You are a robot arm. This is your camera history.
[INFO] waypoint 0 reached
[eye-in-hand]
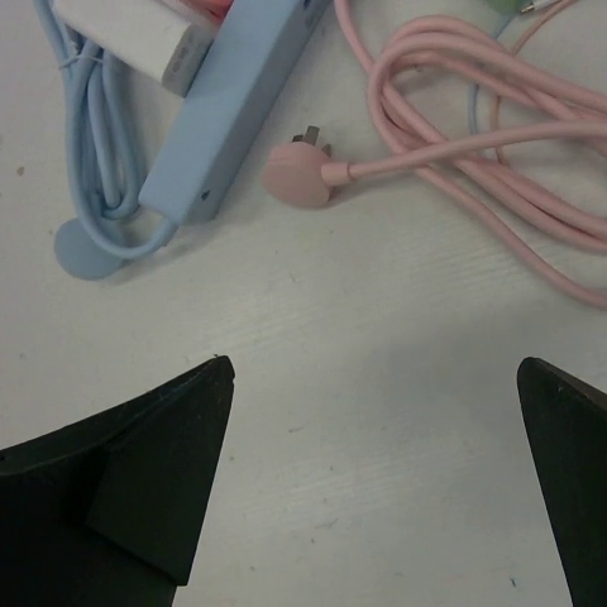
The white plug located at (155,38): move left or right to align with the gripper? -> right
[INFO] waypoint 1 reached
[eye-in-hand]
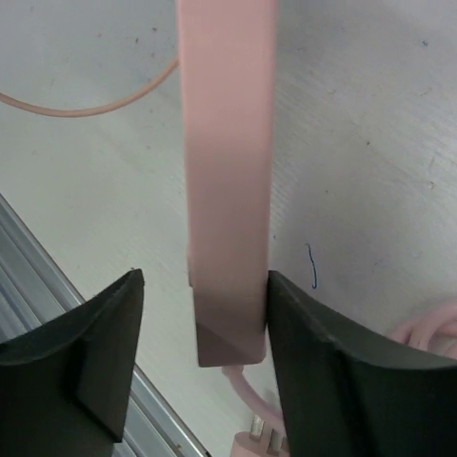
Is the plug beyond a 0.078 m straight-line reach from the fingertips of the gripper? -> yes
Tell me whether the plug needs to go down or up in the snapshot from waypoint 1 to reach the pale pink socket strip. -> up
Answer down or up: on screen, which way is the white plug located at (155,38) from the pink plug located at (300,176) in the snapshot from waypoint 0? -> up
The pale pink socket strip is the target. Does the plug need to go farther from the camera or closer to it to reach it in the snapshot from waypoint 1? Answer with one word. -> closer
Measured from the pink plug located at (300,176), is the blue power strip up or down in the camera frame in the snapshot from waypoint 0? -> up
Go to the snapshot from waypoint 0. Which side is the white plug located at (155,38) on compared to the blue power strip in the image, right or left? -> left
